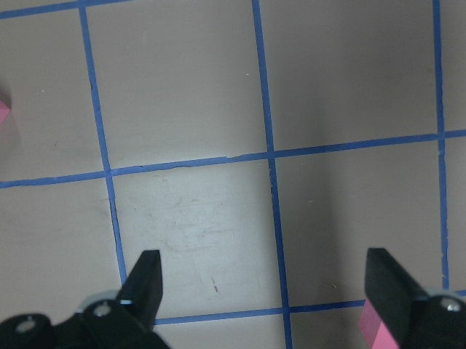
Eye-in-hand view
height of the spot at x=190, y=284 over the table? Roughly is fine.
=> 0 centimeters.
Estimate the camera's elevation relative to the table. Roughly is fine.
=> 49 centimeters.
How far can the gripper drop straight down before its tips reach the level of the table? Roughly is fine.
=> 34 centimeters.
